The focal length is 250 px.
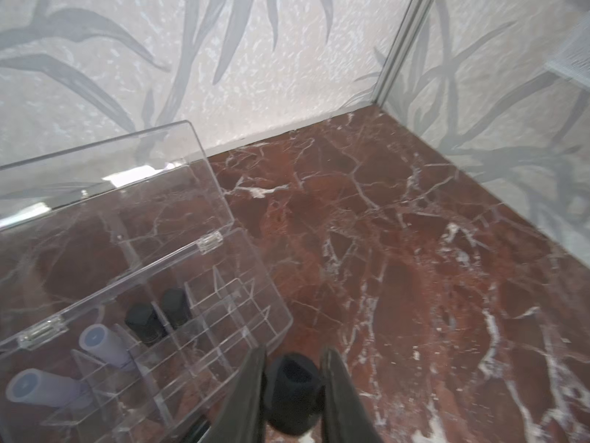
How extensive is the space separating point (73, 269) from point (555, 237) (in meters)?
0.843

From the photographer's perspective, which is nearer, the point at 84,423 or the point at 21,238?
the point at 84,423

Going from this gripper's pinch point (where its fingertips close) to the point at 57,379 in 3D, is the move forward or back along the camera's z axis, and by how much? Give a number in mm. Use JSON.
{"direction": "forward", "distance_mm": 74}

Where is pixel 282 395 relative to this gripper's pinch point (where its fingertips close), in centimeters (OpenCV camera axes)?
(-0.3, 0.0, -1.9)

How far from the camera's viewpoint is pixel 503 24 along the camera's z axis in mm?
472

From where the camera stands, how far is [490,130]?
54.9 centimetres

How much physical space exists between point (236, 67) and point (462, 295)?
471 mm

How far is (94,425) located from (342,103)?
68.0 cm

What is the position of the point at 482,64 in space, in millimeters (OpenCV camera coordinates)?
(390, -307, 518)

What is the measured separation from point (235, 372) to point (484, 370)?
0.296 m

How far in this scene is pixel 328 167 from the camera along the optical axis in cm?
46.5

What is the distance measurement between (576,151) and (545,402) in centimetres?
42.9

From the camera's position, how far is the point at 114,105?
318mm

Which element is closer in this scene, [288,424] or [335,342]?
[288,424]

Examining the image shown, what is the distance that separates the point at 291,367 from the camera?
3.31 inches

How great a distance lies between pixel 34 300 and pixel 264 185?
29.5 cm

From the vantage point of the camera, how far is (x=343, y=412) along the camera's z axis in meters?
0.063

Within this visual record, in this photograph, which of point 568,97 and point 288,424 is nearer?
point 288,424

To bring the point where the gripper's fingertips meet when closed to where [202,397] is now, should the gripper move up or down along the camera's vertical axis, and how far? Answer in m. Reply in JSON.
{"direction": "down", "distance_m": 0.103}

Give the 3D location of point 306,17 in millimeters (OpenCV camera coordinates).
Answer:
(20, -320, 415)

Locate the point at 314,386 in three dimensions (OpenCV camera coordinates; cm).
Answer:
(0.6, 4.8, 7.8)

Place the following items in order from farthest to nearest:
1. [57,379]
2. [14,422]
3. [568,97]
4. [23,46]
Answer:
1. [568,97]
2. [23,46]
3. [14,422]
4. [57,379]

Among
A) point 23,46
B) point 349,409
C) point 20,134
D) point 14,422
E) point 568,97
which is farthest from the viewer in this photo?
point 568,97

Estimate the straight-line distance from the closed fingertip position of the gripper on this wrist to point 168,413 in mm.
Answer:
198

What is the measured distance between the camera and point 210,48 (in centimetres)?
34.8

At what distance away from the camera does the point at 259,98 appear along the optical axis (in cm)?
45.9

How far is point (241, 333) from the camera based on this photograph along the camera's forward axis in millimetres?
269
